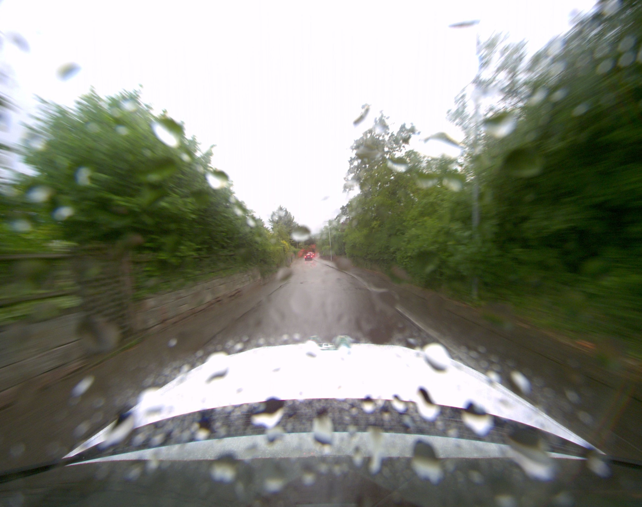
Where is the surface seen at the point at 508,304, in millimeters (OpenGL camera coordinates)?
(3582, -1011, -4710)

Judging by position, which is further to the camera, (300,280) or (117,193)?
(300,280)

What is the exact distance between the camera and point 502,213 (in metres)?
4.82

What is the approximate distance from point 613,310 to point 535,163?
2.15 m

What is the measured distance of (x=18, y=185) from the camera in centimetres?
273

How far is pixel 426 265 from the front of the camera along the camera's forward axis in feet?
24.5

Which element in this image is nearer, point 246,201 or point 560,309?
point 560,309

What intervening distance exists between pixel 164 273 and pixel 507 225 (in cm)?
700

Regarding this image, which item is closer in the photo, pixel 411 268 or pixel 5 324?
pixel 5 324

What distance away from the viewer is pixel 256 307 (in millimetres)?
6839

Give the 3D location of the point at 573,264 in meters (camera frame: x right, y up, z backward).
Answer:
(4.44, -0.22, -4.29)

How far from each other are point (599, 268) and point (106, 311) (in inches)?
303

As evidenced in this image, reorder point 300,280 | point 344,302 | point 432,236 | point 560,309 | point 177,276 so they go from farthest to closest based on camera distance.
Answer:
point 300,280 > point 344,302 > point 432,236 > point 177,276 > point 560,309

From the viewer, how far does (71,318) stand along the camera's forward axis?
314 centimetres

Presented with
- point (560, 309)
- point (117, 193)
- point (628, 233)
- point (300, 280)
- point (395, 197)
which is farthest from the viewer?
point (300, 280)

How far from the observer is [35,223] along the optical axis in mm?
2963

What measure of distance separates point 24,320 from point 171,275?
8.74 feet

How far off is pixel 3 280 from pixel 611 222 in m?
7.43

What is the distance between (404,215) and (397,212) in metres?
2.20

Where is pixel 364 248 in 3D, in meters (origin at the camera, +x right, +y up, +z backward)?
(2.85, 0.22, -17.71)

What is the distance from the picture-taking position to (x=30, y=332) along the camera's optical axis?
271 cm

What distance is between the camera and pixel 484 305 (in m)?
5.20

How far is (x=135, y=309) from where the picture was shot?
14.2 ft
